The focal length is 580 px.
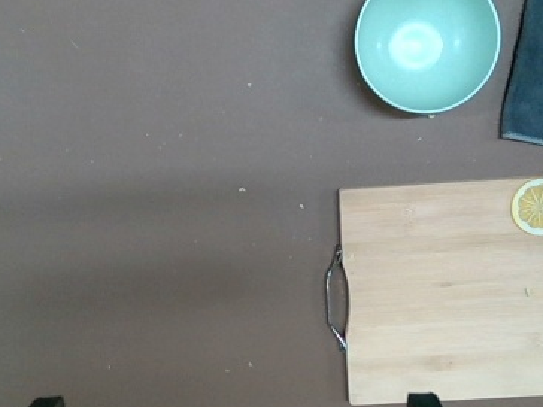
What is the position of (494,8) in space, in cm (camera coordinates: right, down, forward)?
(20.4, -17.9, 52.2)

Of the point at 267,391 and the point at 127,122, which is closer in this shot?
the point at 127,122

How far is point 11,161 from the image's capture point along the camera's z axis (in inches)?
23.90

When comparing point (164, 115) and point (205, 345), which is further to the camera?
point (205, 345)

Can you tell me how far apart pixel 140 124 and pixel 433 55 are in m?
0.304

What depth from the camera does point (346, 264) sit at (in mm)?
606

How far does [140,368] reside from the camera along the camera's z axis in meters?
0.642

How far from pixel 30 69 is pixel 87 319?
0.895 feet

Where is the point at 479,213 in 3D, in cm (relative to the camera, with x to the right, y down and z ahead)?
(21.4, 1.1, 59.2)

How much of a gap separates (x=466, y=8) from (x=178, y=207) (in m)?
0.347

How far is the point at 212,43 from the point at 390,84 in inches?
7.18

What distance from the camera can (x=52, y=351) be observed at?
641mm

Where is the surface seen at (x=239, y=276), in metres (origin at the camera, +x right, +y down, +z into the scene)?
(-0.034, 0.078, 0.622)

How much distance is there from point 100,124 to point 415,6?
1.108ft

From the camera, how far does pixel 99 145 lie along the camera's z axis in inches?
23.69

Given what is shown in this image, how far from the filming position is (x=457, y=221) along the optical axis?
0.594 meters

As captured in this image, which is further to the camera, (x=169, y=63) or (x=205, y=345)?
(x=205, y=345)

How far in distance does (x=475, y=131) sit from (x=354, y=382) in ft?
0.968

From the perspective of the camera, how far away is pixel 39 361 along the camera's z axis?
64.4cm

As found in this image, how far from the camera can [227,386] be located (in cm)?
64.3

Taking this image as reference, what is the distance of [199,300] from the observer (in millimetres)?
627
